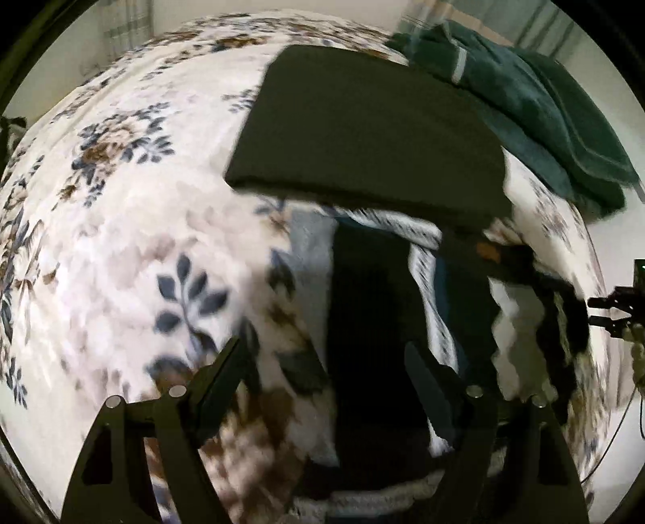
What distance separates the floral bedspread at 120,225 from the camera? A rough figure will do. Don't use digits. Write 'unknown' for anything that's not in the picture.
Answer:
nineteen centimetres
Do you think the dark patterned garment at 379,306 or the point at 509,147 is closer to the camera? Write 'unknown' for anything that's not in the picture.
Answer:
the dark patterned garment at 379,306
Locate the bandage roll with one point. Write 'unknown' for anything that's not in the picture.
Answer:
unknown
